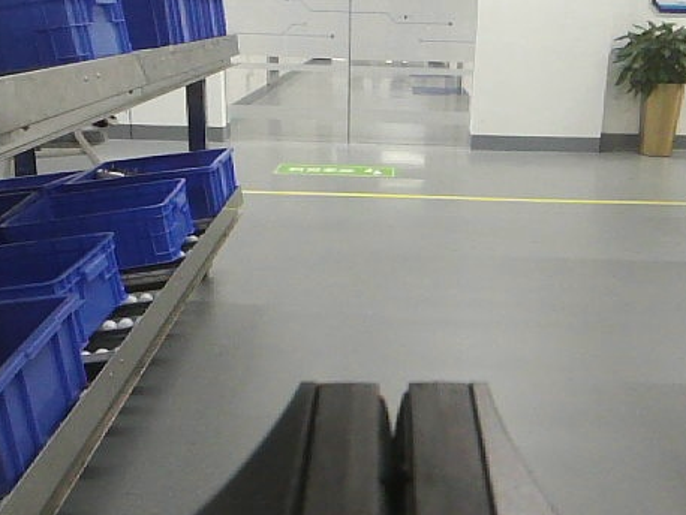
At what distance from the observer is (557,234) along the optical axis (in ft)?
10.987

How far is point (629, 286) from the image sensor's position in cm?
273.3

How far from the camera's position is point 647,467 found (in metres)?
1.701

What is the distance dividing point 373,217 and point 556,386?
1727 mm

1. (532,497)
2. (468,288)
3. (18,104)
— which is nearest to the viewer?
(532,497)

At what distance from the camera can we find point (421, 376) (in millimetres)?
2091

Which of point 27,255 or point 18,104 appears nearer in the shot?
point 18,104

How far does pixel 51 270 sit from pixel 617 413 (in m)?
1.431

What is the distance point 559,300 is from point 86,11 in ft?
6.063

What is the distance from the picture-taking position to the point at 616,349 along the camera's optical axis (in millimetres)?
2253

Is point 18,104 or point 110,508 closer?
point 18,104

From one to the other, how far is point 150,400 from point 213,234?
1.668 ft

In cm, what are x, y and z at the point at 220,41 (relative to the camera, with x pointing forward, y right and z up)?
(230.5, -38.3, 68.5)

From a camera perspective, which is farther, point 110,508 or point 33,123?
point 110,508

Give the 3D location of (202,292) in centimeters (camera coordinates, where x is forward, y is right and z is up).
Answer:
(269.6, -50.4, -12.6)

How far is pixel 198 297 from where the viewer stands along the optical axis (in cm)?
264.6

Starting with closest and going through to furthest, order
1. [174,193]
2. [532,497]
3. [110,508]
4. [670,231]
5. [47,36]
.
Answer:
1. [532,497]
2. [47,36]
3. [110,508]
4. [174,193]
5. [670,231]

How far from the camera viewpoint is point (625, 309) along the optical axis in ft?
8.321

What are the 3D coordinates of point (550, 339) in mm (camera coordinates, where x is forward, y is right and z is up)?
(2326, 665, -261)

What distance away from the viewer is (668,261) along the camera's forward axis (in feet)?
9.847

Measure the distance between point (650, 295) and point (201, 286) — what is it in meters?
1.655

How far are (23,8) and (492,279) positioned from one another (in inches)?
76.34

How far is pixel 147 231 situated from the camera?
1923mm
